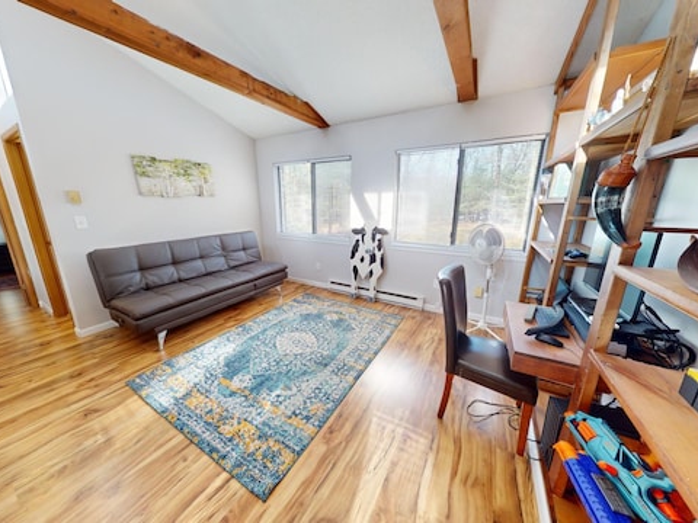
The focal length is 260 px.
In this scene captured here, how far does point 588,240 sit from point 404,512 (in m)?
2.26

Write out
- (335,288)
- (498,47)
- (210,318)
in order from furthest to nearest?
(335,288), (210,318), (498,47)

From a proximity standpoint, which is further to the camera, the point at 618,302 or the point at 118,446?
the point at 118,446

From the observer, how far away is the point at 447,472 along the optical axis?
1385mm

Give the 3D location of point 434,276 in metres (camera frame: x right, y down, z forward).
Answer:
(1.01, 0.19, 3.17)

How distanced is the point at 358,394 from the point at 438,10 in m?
2.46

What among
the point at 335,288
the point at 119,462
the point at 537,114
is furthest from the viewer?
the point at 335,288

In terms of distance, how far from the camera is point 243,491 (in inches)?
49.6

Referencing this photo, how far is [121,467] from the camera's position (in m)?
1.34

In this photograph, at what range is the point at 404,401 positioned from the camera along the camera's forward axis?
184 centimetres

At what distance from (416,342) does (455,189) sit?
5.68 ft

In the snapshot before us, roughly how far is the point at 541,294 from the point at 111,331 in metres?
4.32

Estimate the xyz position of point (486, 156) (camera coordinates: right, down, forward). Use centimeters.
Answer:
(143, -110, 278)

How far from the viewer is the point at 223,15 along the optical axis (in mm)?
2045

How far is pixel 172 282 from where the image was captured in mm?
2887

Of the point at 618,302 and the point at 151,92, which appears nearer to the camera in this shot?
the point at 618,302

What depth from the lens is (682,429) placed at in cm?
61

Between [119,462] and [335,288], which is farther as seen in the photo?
[335,288]

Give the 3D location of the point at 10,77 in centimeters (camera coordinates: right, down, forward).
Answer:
(-281, -152, 203)

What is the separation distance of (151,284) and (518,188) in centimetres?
399

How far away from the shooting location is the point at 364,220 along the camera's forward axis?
3.44m

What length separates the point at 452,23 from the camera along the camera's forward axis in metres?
1.56

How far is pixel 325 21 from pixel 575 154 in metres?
1.96
